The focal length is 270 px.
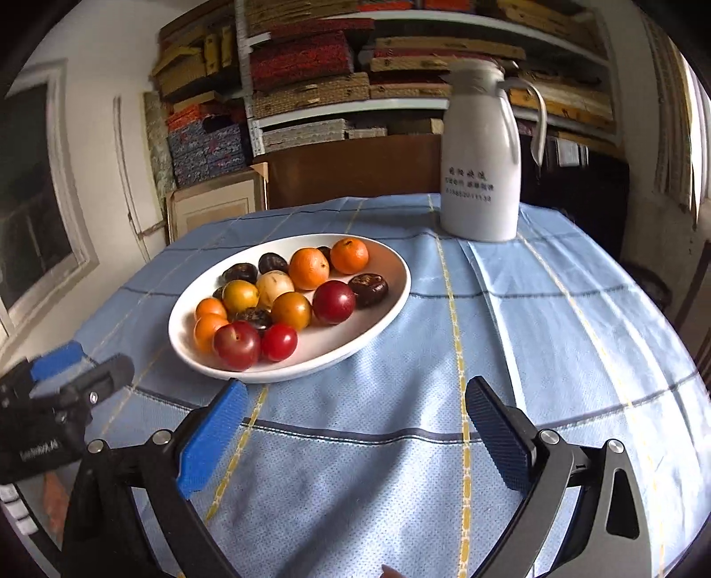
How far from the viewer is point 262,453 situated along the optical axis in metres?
0.16

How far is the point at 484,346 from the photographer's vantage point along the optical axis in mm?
219

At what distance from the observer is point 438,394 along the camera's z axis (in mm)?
186

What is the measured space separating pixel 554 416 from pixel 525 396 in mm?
30

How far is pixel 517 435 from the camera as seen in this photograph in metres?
0.07

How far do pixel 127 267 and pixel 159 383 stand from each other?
1302mm

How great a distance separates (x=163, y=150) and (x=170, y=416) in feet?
5.45

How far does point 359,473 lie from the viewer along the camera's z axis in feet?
0.47

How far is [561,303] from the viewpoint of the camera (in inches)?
9.70

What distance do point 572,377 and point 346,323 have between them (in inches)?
8.32

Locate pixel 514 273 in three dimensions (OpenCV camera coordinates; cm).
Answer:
(20.3, -3.8, 31.0)

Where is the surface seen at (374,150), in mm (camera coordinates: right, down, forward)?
(73, -659, 1056)

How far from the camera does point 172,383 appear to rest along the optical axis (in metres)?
0.21

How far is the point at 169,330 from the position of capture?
0.22 meters

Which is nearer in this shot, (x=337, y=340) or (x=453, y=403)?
(x=453, y=403)

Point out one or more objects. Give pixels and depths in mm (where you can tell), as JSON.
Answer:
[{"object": "white plate", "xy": [391, 307]}, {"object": "white thermos jug", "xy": [482, 156], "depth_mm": 327}]

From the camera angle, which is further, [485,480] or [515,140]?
[515,140]

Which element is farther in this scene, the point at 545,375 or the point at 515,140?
the point at 515,140
